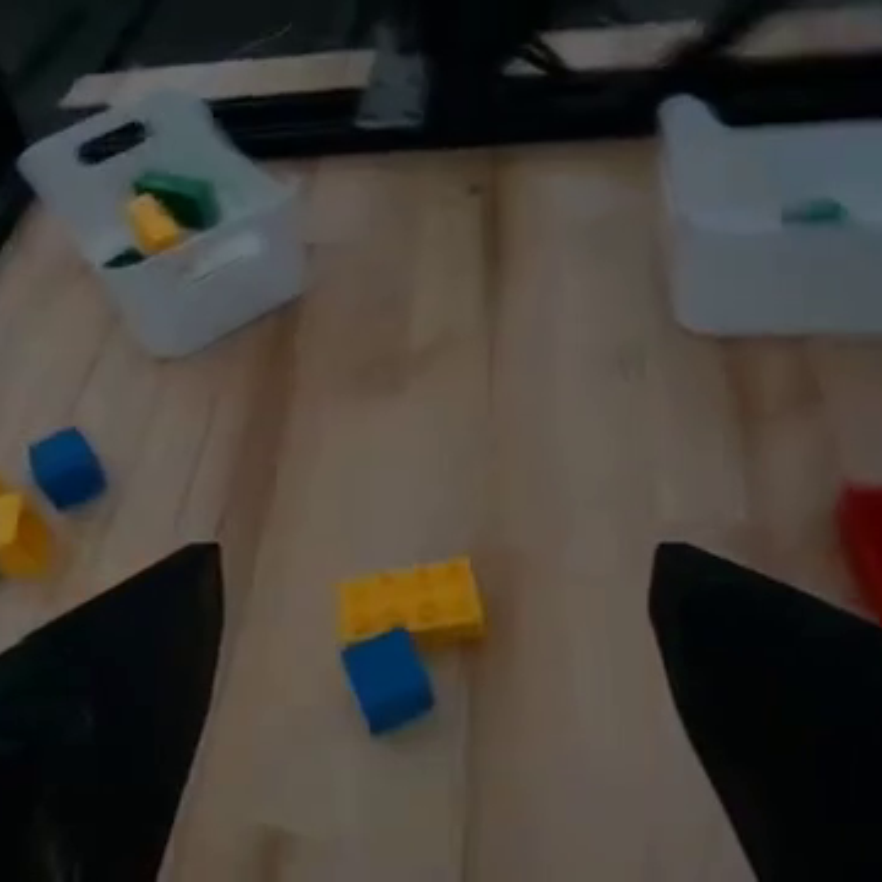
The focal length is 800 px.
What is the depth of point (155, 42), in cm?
273.8
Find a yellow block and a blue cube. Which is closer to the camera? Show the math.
Yellow block: pixel (13, 542), depth ≈ 40.2 cm
Blue cube: pixel (388, 677), depth ≈ 32.9 cm
Compare the depths: 32.9 < 40.2
Closer to the camera: blue cube
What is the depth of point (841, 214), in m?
0.475
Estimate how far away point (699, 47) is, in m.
0.586
